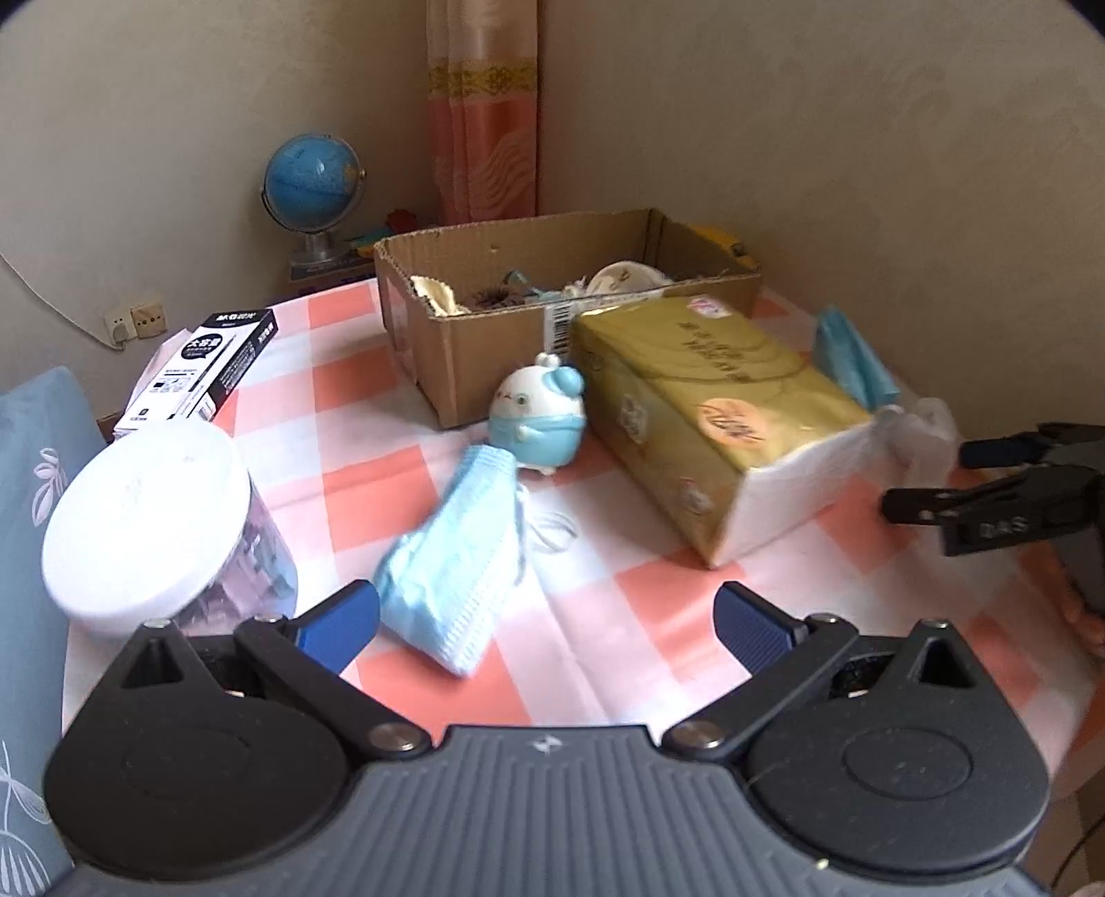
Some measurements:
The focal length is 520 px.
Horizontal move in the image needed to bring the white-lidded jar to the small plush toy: right.
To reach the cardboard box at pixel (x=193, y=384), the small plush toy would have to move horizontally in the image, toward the left.
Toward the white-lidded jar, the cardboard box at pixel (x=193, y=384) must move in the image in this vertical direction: down.
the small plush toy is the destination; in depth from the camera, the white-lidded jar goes farther
